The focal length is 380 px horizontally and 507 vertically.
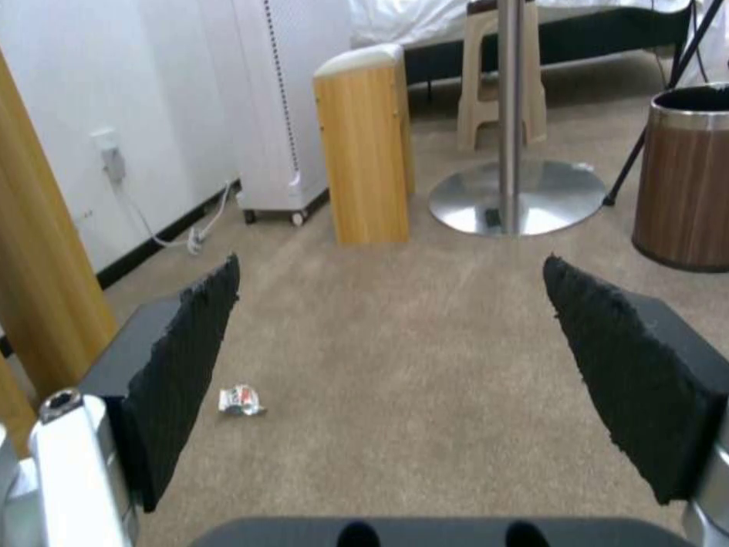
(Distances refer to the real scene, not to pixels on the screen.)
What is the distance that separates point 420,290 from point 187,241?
3.525ft

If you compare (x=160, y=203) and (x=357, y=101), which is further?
(x=160, y=203)

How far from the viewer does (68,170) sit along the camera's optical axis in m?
1.24

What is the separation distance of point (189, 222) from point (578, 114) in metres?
1.97

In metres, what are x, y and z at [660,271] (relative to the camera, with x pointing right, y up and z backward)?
(0.660, 0.002, -0.830)

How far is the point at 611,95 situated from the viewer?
213.6 cm

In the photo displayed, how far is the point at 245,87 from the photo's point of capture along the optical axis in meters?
1.31

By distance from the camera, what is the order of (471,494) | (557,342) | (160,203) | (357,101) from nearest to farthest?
(471,494) → (557,342) → (357,101) → (160,203)

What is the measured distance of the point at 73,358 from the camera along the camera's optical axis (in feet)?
2.48

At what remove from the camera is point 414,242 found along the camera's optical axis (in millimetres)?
1159

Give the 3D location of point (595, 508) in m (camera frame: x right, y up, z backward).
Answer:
(0.305, -0.232, -0.491)

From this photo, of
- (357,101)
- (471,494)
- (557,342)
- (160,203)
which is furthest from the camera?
(160,203)

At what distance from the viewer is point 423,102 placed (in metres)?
2.83

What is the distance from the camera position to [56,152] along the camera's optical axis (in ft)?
3.95

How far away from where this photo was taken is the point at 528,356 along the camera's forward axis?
0.71m

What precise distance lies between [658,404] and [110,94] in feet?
5.48

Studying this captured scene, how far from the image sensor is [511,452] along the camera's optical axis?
1.881ft

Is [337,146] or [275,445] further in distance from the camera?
[337,146]

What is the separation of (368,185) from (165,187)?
939mm

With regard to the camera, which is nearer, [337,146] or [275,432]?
[275,432]

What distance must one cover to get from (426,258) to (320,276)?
311 mm

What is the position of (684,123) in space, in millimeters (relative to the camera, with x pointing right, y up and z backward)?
(664, 233, -772)

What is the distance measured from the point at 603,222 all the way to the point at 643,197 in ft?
0.51
